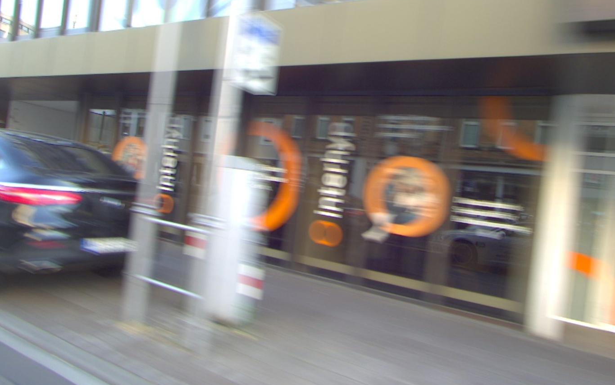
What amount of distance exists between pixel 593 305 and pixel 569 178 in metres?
2.23

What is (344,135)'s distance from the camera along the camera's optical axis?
23.6 feet

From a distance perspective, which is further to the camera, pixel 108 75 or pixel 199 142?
pixel 199 142

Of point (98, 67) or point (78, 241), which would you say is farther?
point (98, 67)

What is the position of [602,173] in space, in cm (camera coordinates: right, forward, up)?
(437, 647, 26)

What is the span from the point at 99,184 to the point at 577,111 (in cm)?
567

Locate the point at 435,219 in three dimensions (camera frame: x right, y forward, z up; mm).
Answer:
(1852, 6376, -368)

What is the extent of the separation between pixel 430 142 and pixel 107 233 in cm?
614

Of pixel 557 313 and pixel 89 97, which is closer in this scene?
pixel 557 313

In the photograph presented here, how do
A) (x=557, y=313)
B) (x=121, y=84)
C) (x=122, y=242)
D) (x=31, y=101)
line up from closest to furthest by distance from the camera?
(x=122, y=242) < (x=557, y=313) < (x=121, y=84) < (x=31, y=101)

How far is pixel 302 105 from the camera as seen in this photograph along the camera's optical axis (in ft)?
26.3

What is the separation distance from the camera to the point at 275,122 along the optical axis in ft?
28.9

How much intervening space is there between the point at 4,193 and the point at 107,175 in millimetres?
948

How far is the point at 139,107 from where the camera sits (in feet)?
35.7

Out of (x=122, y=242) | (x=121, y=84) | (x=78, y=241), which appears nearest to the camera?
(x=78, y=241)

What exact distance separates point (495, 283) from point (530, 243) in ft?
11.8

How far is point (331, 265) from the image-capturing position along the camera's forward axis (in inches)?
291

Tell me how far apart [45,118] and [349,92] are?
1248cm

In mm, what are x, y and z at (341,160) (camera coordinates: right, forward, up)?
(557, 7254, 492)

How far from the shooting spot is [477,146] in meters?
8.61

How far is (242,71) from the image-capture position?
459 centimetres

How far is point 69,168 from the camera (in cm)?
471

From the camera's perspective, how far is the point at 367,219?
22.5 feet
